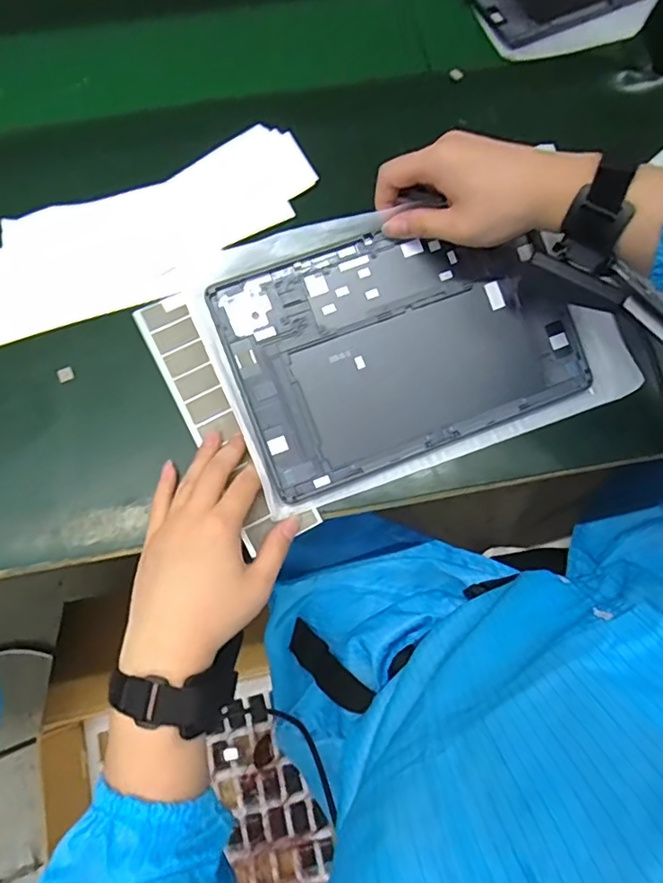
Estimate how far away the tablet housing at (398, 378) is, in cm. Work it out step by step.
Opposite edges: (244, 430), (564, 301)
Physical span ≈ 26.0 cm
Span in the image = √((564 − 244)² + (430 − 301)²) = 345 px
Focal length ≈ 560 px
Distance = focal length × physical span / span in the image = 560 × 26.0 / 345 = 42.2 cm
